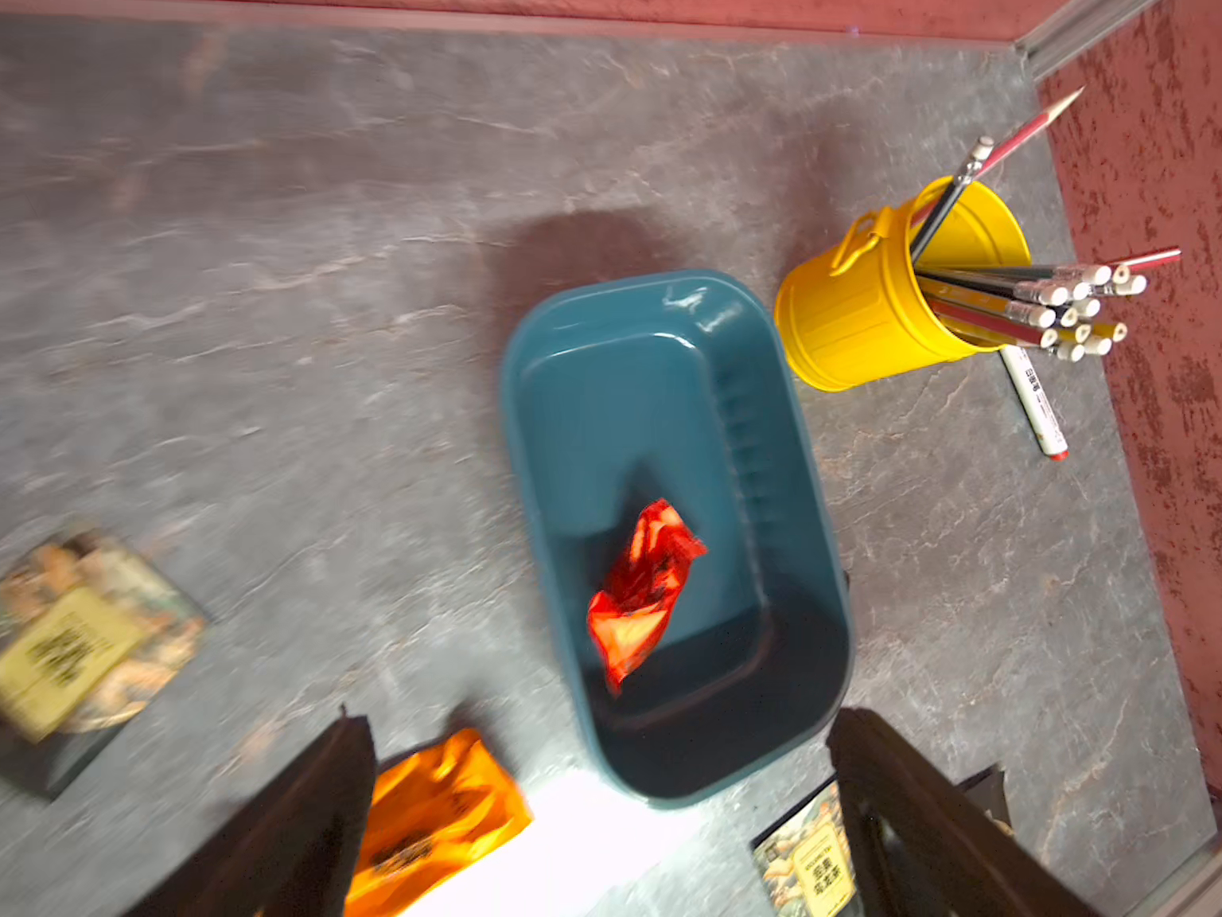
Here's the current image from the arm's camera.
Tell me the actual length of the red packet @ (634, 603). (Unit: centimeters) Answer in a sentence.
It comes to about 8.2 centimetres.
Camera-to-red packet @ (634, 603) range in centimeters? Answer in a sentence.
It's 29.2 centimetres away.
